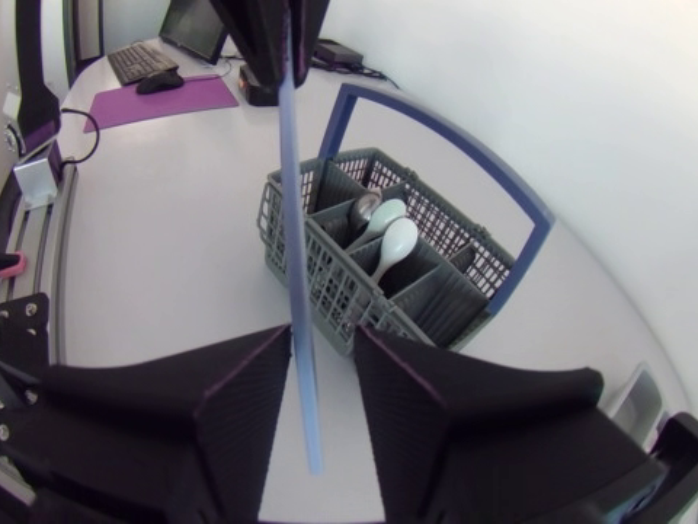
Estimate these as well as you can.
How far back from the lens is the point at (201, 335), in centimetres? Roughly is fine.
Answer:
30
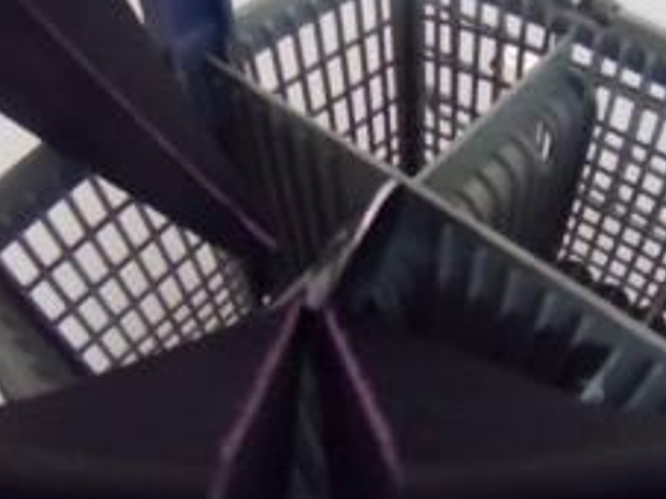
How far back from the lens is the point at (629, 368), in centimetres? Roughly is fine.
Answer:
11
